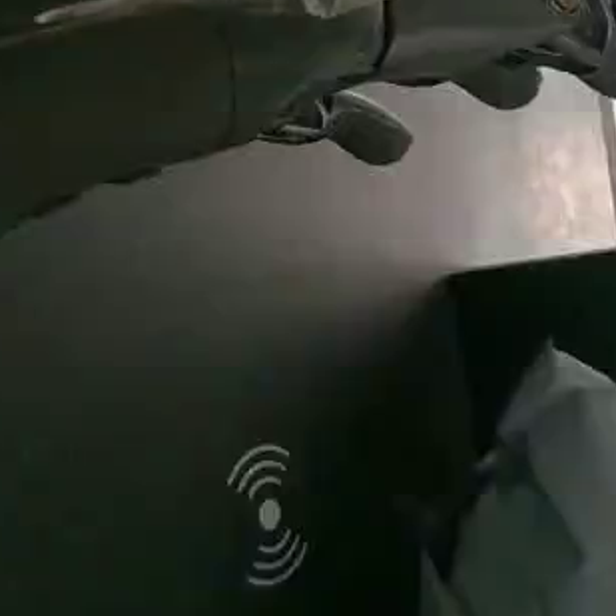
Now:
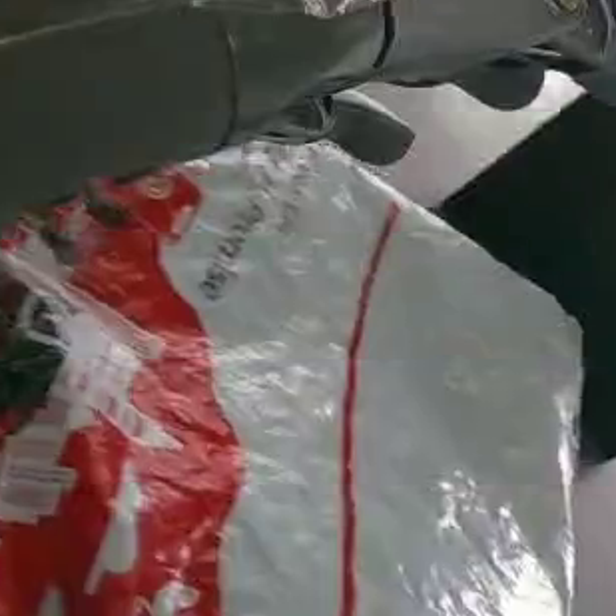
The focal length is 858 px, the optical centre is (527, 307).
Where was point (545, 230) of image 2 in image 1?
[517, 340]
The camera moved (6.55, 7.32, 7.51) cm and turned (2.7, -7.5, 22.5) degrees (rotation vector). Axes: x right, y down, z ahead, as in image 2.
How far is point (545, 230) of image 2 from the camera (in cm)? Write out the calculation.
In image 1: (517, 340)
Lens distortion: small
Corrected for the turn = (517, 340) rotated by (-2.7, 7.5, -22.5) degrees = (649, 359)
Parallax in y = 359 - 230 = 129 px
Pixels from centre = 359 - 307 = 52 px
Depth = (focal length * move down - pixels from centre * move ahead) / parallax = (858 * 7.32 - 52 * 7.51) / 129 = (6280.56 - 390.52) / 129 = 5890.04 / 129 = 45.7 cm
